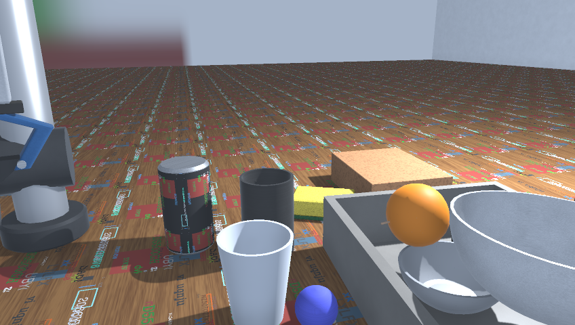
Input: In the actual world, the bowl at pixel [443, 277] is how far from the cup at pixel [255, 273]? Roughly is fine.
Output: Approximately 9 inches.
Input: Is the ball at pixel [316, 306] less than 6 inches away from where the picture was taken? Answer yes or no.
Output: No.
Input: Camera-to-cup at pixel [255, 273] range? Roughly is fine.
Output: Approximately 14 inches.
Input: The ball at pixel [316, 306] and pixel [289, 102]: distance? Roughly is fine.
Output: Approximately 59 inches.
